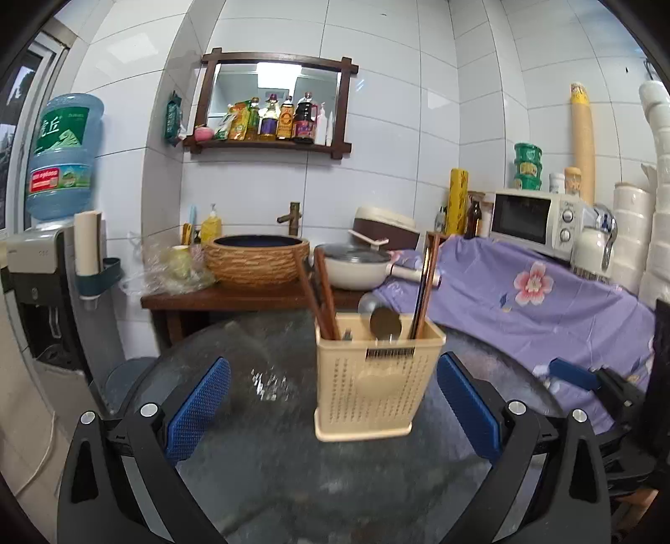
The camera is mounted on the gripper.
> what is distance of point x=285, y=271 to the camera
Roughly is fine.
818 millimeters
> Depth of point x=517, y=147 from the viewer? Roughly is fine.
838 millimeters
> Please tell me the depth of point x=326, y=483 as seen from the camera. Roughly is fine.
226 millimeters
> From the camera, how far is point x=482, y=374? Roughly is fine.
439 millimeters
> Where along the depth axis is point x=323, y=124, counting from the camera? Roughly is fine.
989 millimeters
